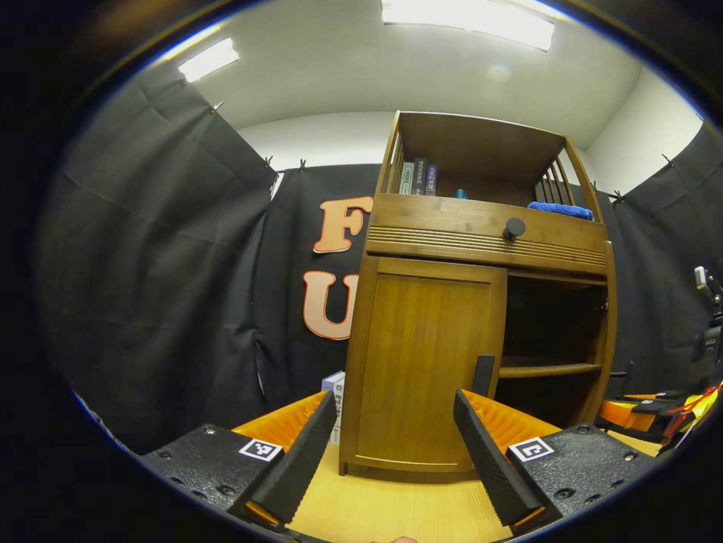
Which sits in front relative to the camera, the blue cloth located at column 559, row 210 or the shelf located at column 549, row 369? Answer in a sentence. The shelf sits closer.
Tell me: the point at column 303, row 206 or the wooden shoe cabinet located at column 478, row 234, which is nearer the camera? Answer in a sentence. The nearer one is the wooden shoe cabinet located at column 478, row 234.
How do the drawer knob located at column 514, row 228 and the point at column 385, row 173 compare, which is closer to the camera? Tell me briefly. Looks like the drawer knob located at column 514, row 228.
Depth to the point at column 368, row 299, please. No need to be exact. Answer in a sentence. The point at column 368, row 299 sits about 44 centimeters away.
